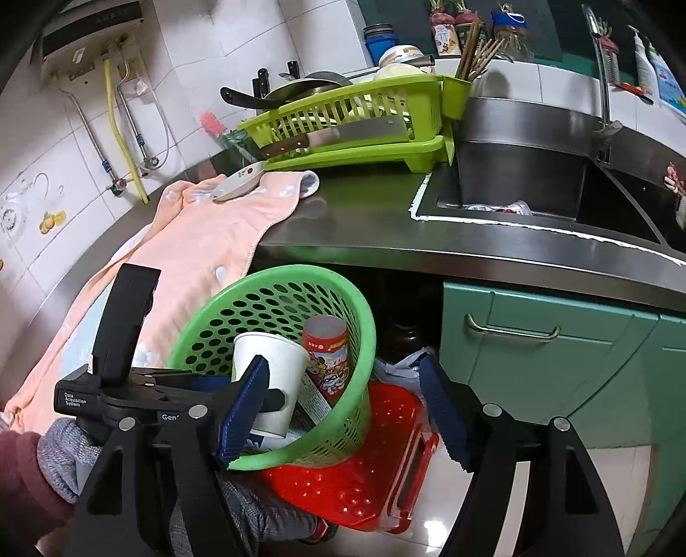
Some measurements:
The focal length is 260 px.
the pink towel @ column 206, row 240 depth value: 43.4 cm
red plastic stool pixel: column 365, row 484
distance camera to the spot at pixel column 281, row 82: 62.7 cm
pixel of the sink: column 523, row 180
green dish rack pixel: column 426, row 109
